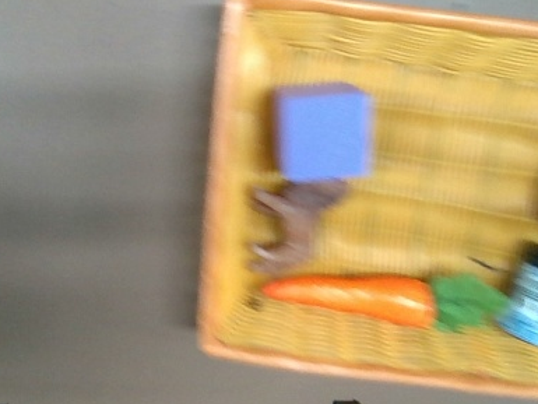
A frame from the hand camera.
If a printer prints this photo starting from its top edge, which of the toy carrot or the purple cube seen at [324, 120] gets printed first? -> the purple cube
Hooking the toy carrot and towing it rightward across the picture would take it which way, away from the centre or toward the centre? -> away from the centre
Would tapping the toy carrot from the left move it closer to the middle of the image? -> no
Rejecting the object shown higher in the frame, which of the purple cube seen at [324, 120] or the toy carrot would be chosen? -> the toy carrot
